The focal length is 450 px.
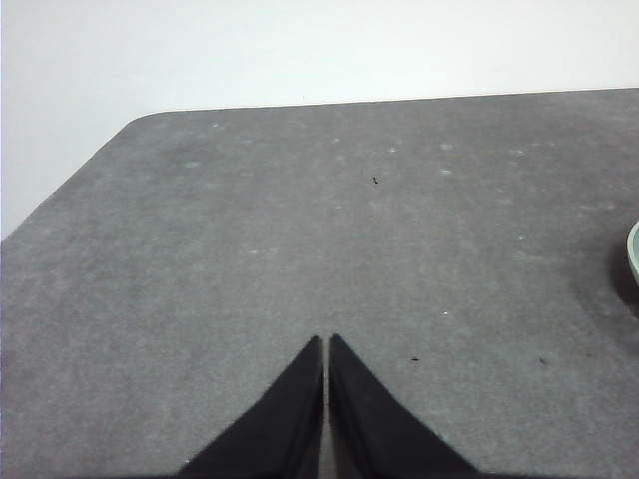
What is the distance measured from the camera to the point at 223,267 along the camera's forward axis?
354 millimetres

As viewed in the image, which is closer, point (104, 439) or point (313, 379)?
point (313, 379)

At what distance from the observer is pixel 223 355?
10.93 inches

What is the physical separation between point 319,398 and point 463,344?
0.194 meters

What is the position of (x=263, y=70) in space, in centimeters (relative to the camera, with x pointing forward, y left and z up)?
(66.5, 9.3, 24.9)

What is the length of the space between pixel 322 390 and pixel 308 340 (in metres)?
0.178

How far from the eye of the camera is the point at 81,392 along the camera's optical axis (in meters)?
0.259

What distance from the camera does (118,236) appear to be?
15.73 inches

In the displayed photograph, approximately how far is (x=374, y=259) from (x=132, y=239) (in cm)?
21.0

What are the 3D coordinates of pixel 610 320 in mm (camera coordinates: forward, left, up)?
(288, -179, -51)

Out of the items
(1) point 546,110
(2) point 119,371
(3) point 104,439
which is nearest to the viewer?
(3) point 104,439

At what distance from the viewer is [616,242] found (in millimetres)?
359

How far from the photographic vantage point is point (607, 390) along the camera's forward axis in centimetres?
24.5

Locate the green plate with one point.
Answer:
[633,250]

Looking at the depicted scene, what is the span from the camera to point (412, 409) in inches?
9.47

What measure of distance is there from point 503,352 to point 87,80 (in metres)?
0.668

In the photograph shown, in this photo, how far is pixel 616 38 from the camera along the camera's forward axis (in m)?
0.658

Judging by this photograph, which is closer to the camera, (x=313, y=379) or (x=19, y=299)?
(x=313, y=379)
